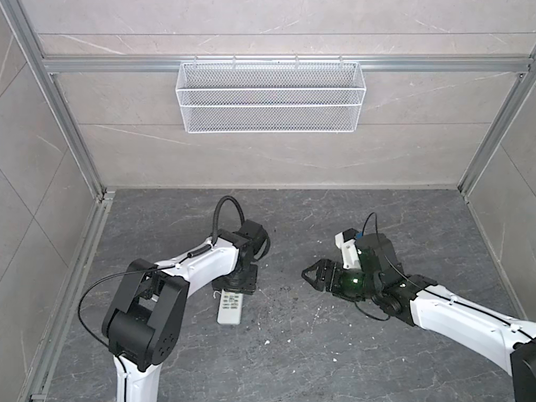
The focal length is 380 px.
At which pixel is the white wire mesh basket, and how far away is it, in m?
(215, 102), 0.896 m
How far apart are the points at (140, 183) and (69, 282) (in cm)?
37.3
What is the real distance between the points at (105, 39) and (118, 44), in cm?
2.9
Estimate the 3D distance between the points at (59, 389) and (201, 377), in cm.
31.1
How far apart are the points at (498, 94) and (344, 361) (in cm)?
80.0
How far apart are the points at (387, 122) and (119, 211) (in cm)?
83.4
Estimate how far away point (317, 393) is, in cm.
83.9
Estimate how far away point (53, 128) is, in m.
1.037
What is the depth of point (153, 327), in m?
0.524
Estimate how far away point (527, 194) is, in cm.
100.3
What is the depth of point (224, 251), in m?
0.681
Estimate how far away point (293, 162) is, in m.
1.192
